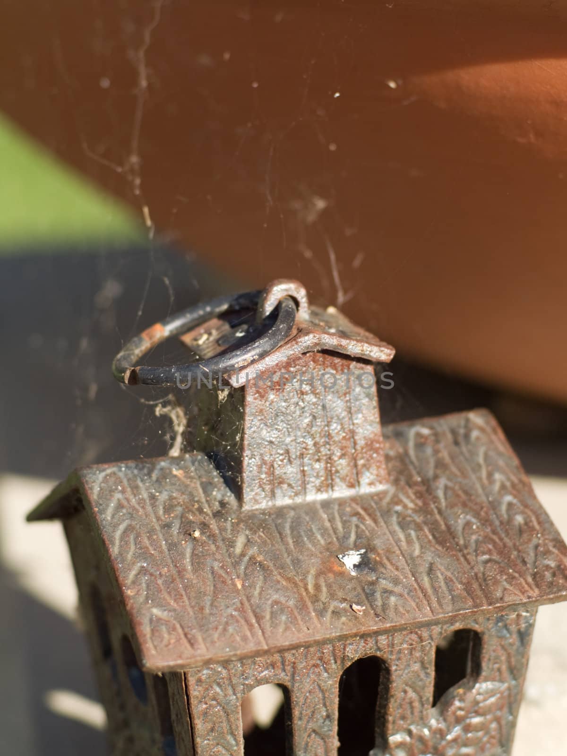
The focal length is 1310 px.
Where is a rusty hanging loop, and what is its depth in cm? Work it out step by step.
Pixel: (202, 316)
Edge pixels: (113, 372), (305, 302)
Size in the image = √((305 − 113)² + (372 − 302)²) = 204 px
Real size ≈ 3.5 cm
Distance = focal length × real size / size in the image = 1310 × 3.5 / 204 = 22.5 cm
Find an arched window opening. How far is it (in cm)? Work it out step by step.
Pixel: (103, 631)
Edge pixels: (92, 585), (116, 684)
Size in the image = √((116 − 92)² + (684 − 585)²) = 102 px
Real size ≈ 2.1 cm
Distance = focal length × real size / size in the image = 1310 × 2.1 / 102 = 27.0 cm
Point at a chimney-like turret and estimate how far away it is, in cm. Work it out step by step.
Pixel: (296, 410)
Edge pixels: (278, 503), (303, 288)
Size in the image = √((303 − 278)² + (503 − 288)²) = 216 px
Real size ≈ 3.7 cm
Distance = focal length × real size / size in the image = 1310 × 3.7 / 216 = 22.4 cm
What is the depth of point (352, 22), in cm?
25.2
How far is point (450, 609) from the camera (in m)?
0.21
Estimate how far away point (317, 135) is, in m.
0.28
